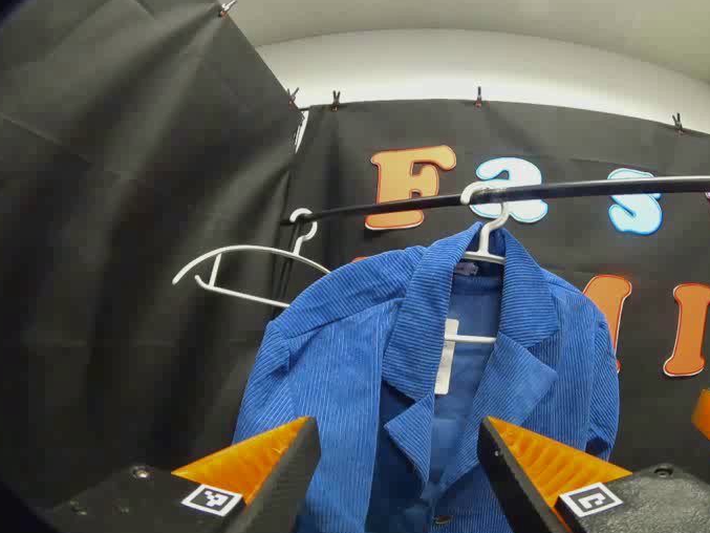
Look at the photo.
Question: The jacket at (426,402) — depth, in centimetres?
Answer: 27.2

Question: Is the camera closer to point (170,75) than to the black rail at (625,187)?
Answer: No

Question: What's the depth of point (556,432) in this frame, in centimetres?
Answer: 25.3

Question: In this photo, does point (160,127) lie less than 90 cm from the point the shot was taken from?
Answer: Yes

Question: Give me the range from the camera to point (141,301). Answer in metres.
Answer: 0.630

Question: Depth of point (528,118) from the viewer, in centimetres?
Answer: 86.6

